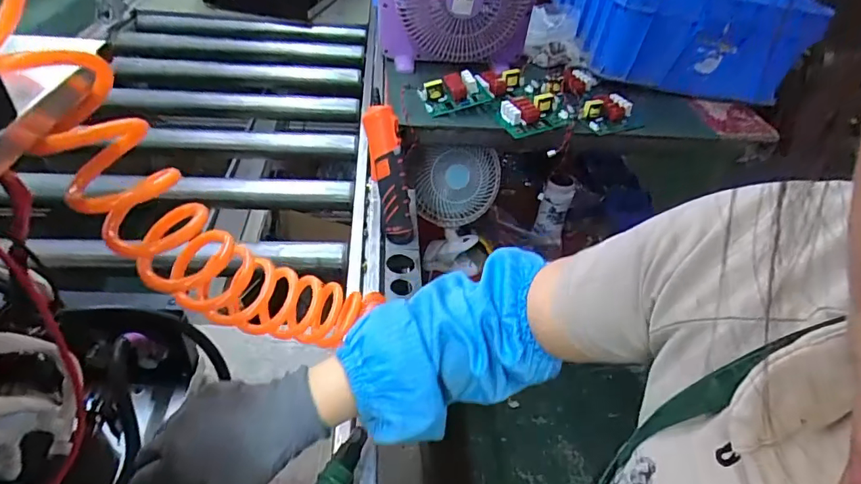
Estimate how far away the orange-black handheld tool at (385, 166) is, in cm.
70.9
